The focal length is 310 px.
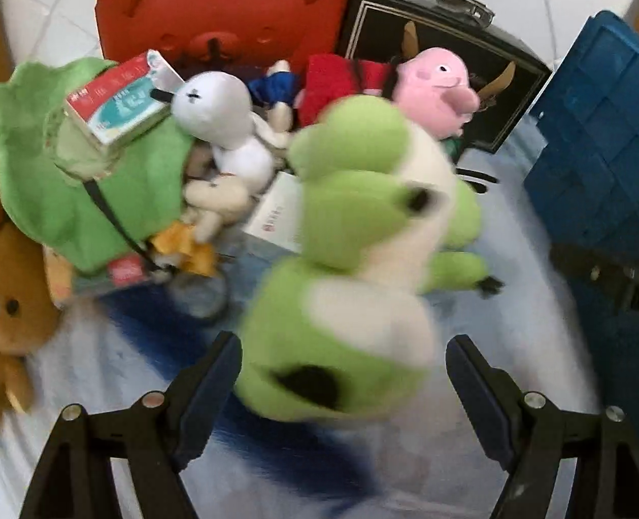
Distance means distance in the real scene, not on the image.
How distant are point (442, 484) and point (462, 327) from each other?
0.150 metres

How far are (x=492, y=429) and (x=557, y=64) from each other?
897 mm

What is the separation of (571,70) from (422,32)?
0.611 feet

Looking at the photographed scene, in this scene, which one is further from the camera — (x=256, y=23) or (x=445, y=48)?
(x=445, y=48)

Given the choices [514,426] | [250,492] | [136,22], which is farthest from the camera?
[136,22]

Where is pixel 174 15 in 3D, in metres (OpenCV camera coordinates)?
(-0.148, -0.235, 0.210)

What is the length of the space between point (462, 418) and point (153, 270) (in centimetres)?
28.4

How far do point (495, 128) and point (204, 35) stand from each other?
0.396 metres

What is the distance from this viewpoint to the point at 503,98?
322 millimetres

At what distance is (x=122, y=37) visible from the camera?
0.709 feet

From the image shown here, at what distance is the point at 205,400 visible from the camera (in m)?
0.081

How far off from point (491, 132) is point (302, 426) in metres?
0.440

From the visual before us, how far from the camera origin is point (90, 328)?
0.210 m

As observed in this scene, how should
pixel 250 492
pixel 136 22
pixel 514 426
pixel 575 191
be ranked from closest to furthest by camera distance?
pixel 514 426
pixel 250 492
pixel 136 22
pixel 575 191

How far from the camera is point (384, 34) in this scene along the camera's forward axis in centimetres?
27.4

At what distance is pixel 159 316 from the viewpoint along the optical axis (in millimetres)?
219

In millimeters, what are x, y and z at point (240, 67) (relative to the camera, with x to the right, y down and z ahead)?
(-86, -198, 273)

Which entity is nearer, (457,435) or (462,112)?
(457,435)

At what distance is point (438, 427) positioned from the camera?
22.3cm

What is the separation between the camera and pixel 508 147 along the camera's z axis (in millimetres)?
433

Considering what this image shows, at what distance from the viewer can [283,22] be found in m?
0.248

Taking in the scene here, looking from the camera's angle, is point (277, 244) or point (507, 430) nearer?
point (507, 430)

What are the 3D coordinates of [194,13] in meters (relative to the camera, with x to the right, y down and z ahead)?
(-0.127, -0.235, 0.214)
